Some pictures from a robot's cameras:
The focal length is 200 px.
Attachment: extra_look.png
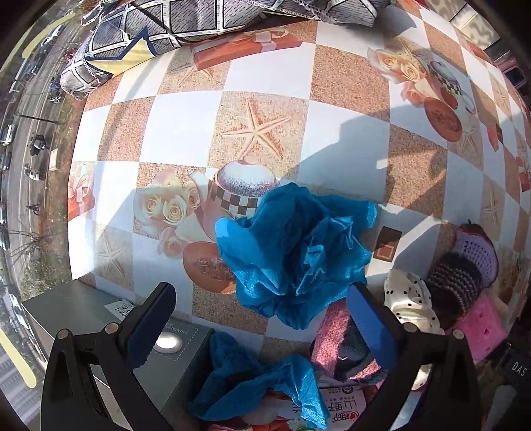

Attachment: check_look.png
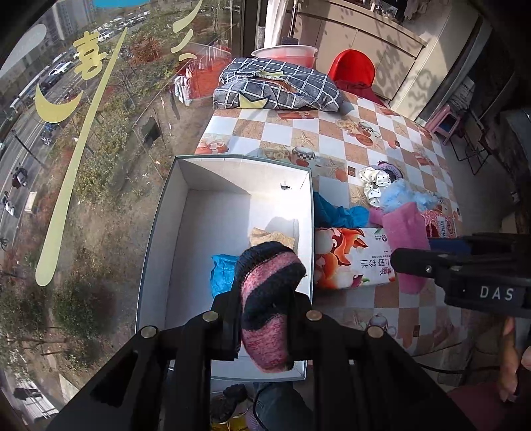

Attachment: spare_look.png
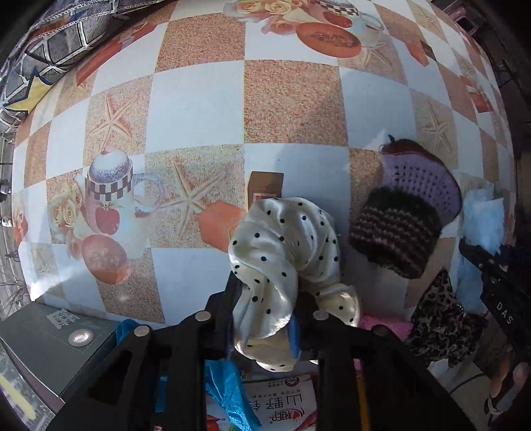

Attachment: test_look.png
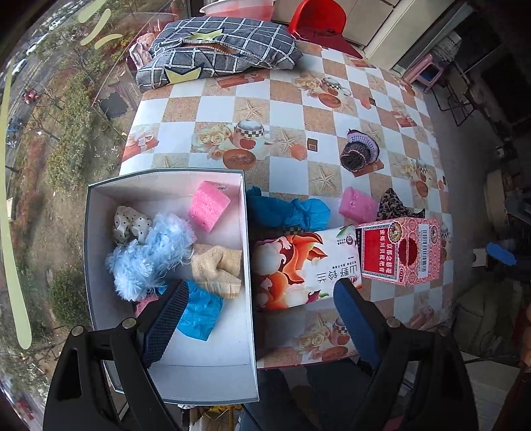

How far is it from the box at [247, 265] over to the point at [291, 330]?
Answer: about 16.6 centimeters
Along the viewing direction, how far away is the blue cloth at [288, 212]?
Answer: about 29.5 centimeters
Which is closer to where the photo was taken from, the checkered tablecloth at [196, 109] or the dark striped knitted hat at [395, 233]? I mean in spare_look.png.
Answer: the dark striped knitted hat
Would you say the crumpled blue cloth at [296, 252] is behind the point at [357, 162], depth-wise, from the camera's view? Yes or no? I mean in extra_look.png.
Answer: no
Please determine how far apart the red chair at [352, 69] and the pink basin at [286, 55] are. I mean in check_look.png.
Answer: about 44.9 centimeters
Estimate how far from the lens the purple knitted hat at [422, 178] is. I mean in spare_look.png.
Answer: about 7.9 centimeters
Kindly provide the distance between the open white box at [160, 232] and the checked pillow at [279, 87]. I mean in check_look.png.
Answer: about 41.1 centimeters
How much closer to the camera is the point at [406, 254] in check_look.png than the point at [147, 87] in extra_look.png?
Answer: 4.7 centimeters
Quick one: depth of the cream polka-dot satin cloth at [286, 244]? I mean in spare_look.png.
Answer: about 9.7 centimeters
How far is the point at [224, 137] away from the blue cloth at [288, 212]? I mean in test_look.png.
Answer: about 16.6 centimeters
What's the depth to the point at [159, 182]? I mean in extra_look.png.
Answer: about 17.6 centimeters
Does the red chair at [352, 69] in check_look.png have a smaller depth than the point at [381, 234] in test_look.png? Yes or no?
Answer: no
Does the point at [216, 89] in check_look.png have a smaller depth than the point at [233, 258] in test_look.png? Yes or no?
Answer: no
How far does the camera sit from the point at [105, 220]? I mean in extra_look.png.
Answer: about 19.1 centimeters
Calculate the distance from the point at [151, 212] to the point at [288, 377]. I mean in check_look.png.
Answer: about 124.2 centimeters
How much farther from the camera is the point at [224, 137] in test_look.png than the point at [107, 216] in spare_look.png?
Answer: 19.9 centimeters
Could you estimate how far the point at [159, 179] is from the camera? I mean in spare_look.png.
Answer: about 11.5 centimeters
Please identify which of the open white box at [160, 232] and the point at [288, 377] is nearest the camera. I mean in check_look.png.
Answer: the point at [288, 377]
